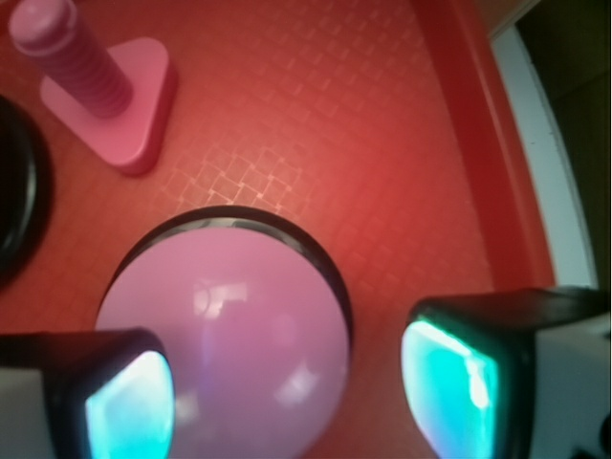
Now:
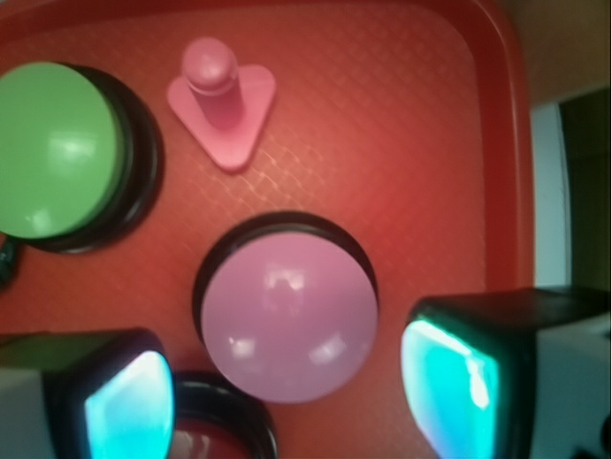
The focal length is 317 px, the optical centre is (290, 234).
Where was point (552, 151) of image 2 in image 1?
[524, 93]
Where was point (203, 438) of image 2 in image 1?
out of view
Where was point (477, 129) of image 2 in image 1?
[430, 77]
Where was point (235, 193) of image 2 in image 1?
[142, 199]
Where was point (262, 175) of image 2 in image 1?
[174, 171]
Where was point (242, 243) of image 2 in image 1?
[136, 255]
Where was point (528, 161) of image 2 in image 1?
[499, 98]
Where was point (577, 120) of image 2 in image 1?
[544, 55]
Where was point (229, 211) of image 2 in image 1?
[137, 223]
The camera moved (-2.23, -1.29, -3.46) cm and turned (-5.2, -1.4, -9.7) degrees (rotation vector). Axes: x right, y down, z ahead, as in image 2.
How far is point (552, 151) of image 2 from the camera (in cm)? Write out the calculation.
In image 1: (524, 93)
Lens distortion: too large to triangulate
Depth ~ 16.8 cm
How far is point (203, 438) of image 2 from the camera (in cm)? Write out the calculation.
In image 1: out of view, so can't triangulate
Depth ~ 12.5 cm
